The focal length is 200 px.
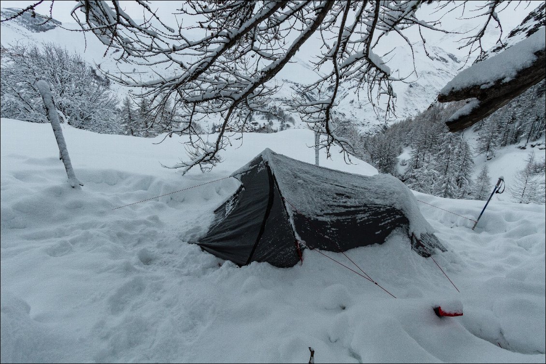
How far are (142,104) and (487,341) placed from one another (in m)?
5.33

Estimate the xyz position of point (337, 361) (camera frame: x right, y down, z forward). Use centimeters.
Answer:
(54, 150, 171)

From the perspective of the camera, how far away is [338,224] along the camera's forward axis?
3189 millimetres

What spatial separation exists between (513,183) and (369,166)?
15.7 m

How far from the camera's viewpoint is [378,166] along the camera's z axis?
45219 millimetres

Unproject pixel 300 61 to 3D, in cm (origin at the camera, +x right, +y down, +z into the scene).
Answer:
(64, -276, 471)

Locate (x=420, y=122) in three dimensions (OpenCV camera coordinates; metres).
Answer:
(34.25, -13.90, 47.56)

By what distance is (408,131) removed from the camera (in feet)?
170

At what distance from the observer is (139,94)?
266 centimetres

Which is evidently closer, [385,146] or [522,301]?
[522,301]

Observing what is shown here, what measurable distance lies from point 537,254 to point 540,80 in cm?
152

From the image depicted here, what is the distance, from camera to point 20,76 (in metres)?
1.69

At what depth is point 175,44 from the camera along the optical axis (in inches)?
89.8

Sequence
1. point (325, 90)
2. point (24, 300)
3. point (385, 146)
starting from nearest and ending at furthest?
point (24, 300) → point (325, 90) → point (385, 146)

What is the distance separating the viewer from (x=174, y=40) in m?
2.39

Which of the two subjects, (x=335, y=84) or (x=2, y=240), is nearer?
(x=2, y=240)

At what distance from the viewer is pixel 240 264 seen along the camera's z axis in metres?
3.21

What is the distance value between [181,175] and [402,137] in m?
56.9

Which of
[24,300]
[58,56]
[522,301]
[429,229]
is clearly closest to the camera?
[522,301]

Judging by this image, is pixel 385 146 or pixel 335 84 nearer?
pixel 335 84

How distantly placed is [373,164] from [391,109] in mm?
47649

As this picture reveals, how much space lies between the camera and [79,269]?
8.09ft

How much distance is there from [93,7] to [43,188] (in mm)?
2383
